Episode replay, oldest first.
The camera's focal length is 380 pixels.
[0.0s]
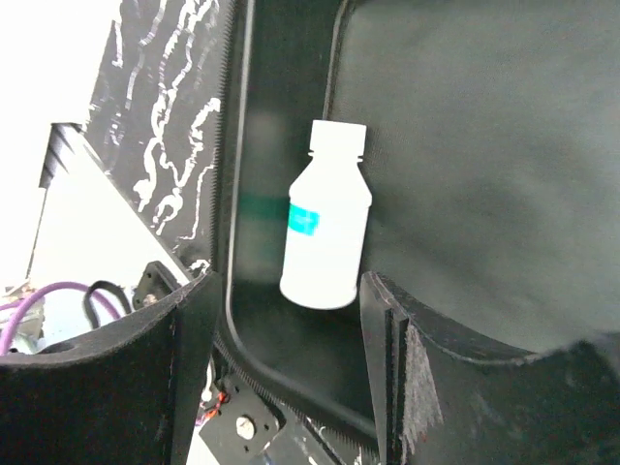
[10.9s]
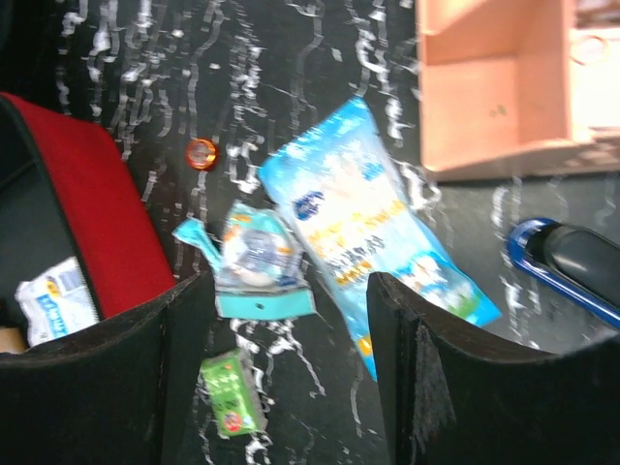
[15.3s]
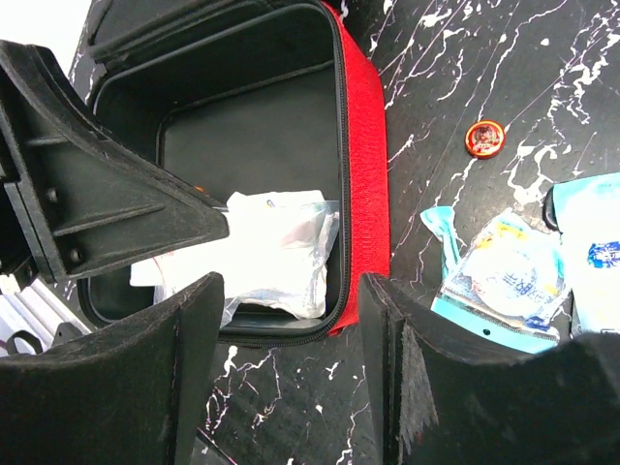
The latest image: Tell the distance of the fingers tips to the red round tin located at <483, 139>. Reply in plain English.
I estimate 187 millimeters.
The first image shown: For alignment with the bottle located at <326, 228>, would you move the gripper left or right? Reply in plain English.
Pretty sure it's right.
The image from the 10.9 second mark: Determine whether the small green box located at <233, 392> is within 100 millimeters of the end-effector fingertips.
no
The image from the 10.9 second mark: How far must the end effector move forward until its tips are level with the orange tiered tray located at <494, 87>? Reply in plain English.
I'd say 151 millimeters.
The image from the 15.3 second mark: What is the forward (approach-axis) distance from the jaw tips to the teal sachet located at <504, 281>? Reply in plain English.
Roughly 46 millimeters ahead of the tips.
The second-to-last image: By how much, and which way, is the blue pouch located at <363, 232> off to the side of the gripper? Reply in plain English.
Around 46 millimeters right.
